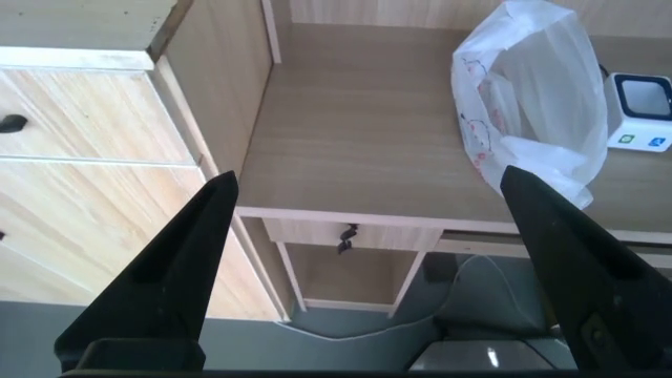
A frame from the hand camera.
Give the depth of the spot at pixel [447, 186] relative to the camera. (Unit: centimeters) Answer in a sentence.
The depth of the spot at pixel [447, 186] is 53.1 cm.
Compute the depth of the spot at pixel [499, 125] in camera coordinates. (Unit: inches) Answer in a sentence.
Along the camera's viewing axis, the spot at pixel [499, 125] is 22.7 in out.
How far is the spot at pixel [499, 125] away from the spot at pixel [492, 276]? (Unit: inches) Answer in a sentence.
The spot at pixel [492, 276] lies at a distance from the spot at pixel [499, 125] of about 30.6 in.
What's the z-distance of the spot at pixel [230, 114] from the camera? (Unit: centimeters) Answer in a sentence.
In this image, the depth of the spot at pixel [230, 114] is roughly 48.6 cm.
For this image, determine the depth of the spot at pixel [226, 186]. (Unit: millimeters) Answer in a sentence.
The distance between the lens and the spot at pixel [226, 186] is 122 mm.
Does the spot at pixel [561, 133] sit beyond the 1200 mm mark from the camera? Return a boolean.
False
